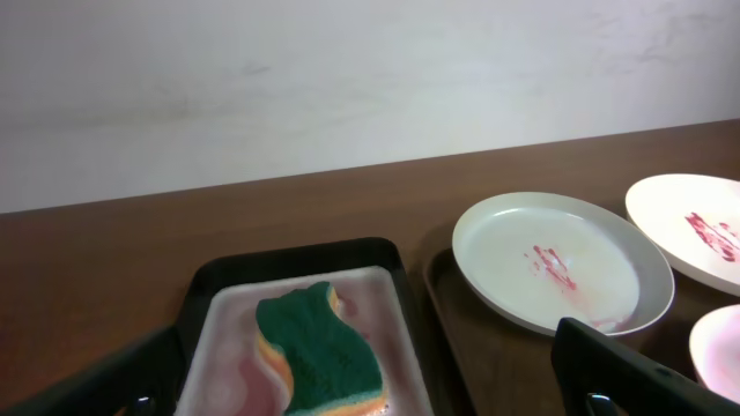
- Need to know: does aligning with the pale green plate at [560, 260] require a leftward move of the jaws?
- nope
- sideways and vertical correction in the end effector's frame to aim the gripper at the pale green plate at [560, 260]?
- right: 0.184 metres / down: 0.133 metres
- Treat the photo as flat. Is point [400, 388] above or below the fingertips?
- below
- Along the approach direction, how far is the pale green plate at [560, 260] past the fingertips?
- 0.235 metres
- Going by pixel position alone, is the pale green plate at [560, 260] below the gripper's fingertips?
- nope
